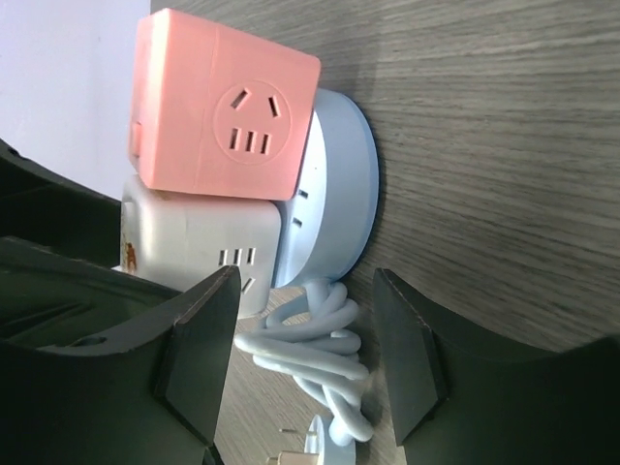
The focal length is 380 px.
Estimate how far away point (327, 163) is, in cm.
15.1
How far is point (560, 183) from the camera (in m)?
0.11
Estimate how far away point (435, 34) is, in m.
0.14
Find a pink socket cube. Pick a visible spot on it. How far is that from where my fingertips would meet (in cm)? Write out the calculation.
Where the fingertips would meet: at (304, 277), depth ≈ 14.9 cm
Pink socket cube: at (223, 102), depth ≈ 13.7 cm
Ahead = object depth − fingertip depth = 13.7 − 14.9 = -1.2 cm
Right of the fingertips ≈ -2.9 cm
Down from the fingertips ≈ -6.5 cm
Straight-line distance = √(ahead² + right² + down²) = √((-1.2)² + (-2.9)² + (-6.5)²) = 7.2 cm
